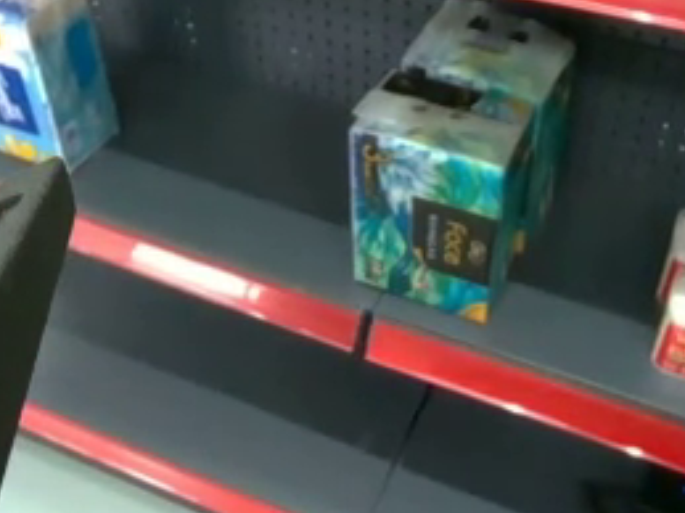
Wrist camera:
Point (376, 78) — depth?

Its depth is about 95.7 cm.

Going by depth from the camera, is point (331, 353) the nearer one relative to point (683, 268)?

No

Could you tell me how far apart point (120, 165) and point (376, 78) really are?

~30.2 cm

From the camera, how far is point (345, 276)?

Estimated at 83.2 cm.

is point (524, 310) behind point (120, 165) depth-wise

No

